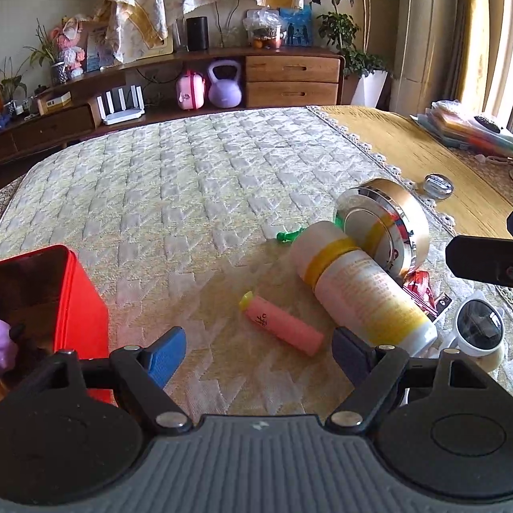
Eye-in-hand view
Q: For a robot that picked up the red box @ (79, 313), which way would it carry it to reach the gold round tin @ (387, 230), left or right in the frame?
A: right
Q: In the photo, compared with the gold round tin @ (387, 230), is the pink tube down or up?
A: down
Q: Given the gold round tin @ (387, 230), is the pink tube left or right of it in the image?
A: left
